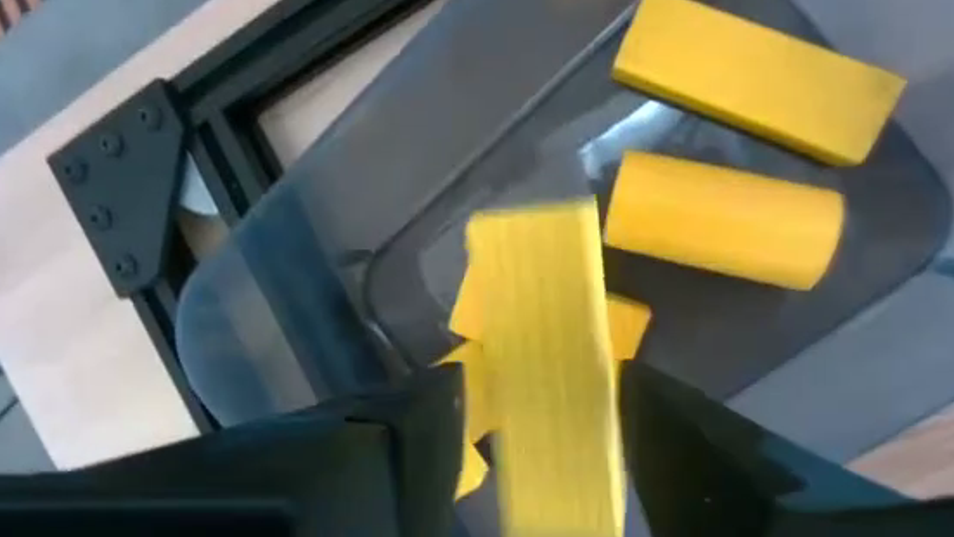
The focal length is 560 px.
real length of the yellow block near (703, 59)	0.076 m
